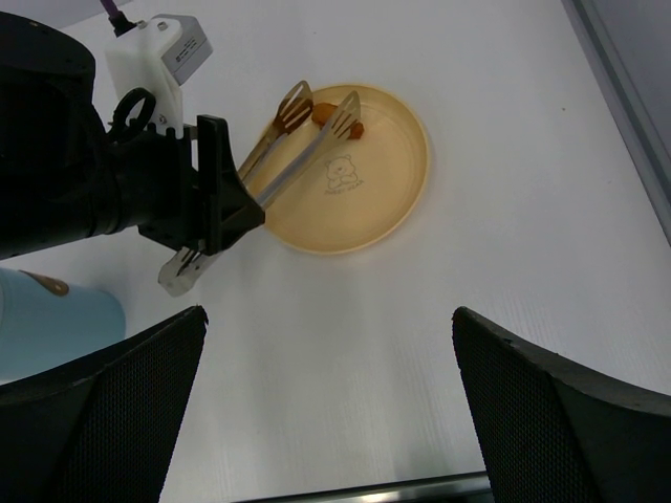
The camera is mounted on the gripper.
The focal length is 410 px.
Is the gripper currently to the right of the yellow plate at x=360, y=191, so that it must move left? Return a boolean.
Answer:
false
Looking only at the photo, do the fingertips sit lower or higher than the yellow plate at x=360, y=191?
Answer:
lower
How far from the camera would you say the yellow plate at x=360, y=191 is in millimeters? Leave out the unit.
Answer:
444
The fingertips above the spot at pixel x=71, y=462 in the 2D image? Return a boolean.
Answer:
true
